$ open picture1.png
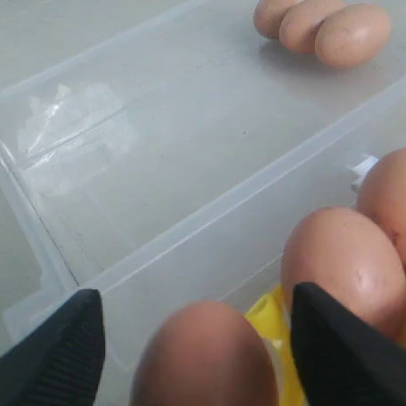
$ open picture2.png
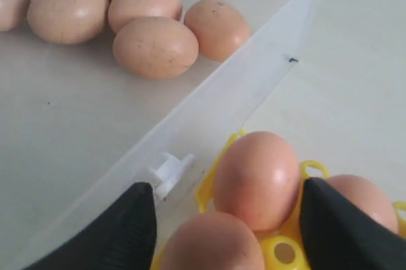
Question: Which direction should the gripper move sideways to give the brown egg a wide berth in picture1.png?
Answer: left

